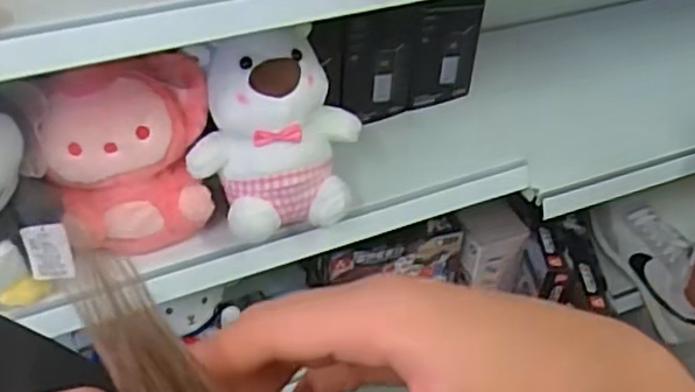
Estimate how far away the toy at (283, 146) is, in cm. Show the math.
Edge pixels: (261, 31), (261, 241)
Physical size ≈ 22.0 cm
Apparent size = 241 - 31 = 210 px
Focal length ≈ 730 px
Depth = focal length × physical size / apparent size = 730 × 22.0 / 210 = 76.5 cm
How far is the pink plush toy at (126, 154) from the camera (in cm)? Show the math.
Edge pixels: (13, 100), (208, 100)
Physical size ≈ 20.2 cm
Apparent size = 208 - 13 = 195 px
Depth = focal length × physical size / apparent size = 730 × 20.2 / 195 = 75.6 cm
